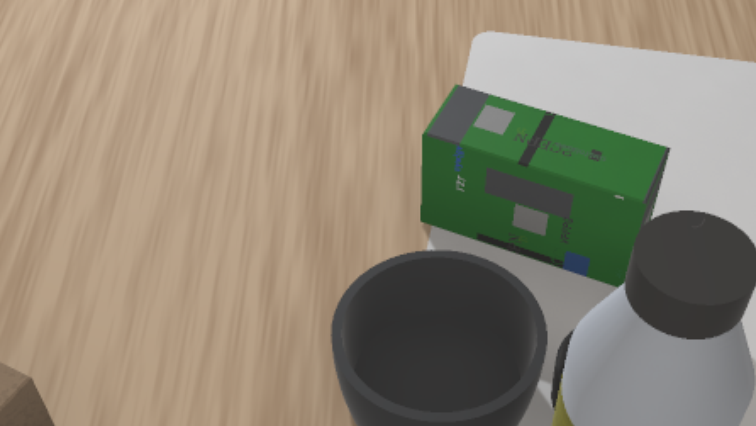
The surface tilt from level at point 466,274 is 88 deg.
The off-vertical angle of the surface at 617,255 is 0 deg.
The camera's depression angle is 46 deg.
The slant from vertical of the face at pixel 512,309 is 4 deg.
